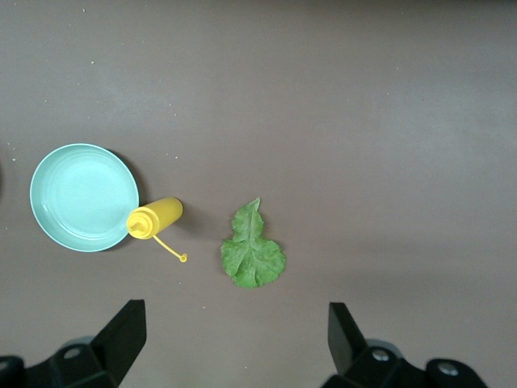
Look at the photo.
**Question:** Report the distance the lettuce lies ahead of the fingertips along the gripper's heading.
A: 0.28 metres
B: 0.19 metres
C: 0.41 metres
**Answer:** C: 0.41 metres

